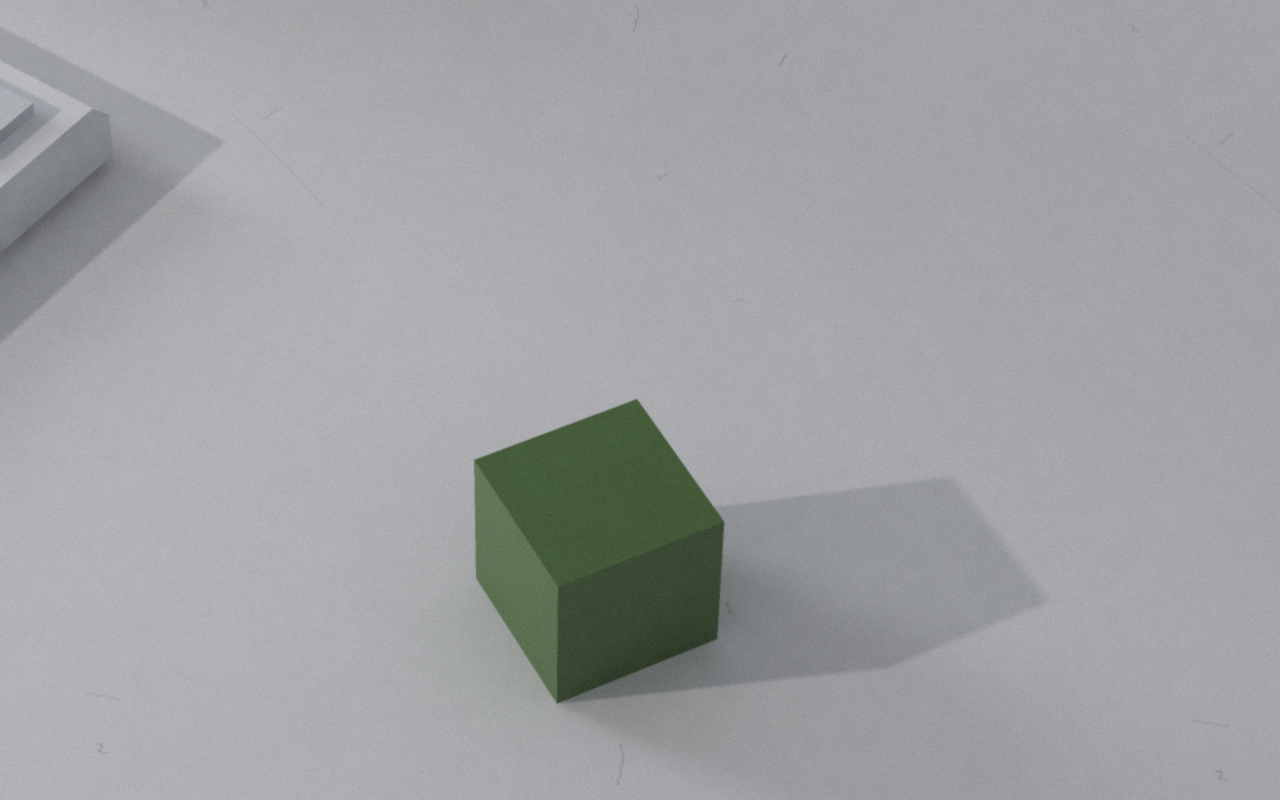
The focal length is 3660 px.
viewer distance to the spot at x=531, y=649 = 60.2 centimetres
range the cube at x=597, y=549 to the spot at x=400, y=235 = 11.1 centimetres
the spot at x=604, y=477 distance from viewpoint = 59.3 centimetres
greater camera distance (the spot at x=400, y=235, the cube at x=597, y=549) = the spot at x=400, y=235
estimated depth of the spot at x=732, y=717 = 59.9 centimetres
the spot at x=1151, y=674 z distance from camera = 60.7 centimetres
